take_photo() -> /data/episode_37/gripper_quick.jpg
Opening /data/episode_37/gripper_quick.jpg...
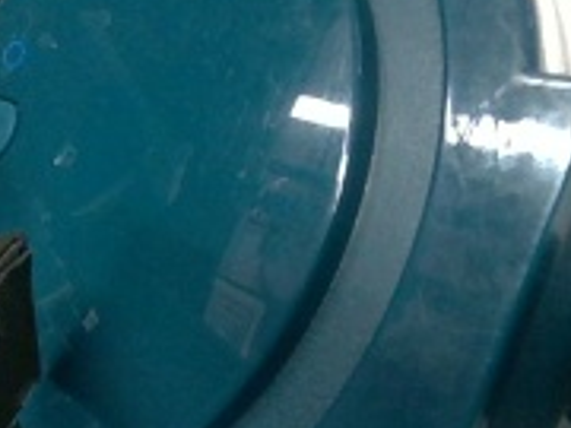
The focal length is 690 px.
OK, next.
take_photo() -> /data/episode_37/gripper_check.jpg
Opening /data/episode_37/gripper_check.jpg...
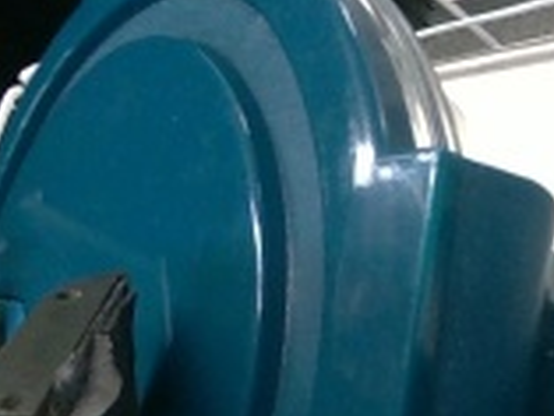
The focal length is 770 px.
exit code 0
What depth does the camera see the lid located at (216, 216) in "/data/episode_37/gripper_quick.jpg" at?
8.1 centimetres.
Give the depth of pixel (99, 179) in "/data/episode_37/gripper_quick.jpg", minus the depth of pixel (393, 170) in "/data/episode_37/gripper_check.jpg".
2.9 centimetres.
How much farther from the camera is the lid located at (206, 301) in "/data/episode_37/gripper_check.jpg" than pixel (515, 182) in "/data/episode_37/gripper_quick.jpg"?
2.6 centimetres.
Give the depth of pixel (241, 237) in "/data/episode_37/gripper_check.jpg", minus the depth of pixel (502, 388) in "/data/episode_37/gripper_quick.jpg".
2.2 centimetres.
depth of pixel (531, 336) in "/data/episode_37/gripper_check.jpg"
6.8 centimetres.
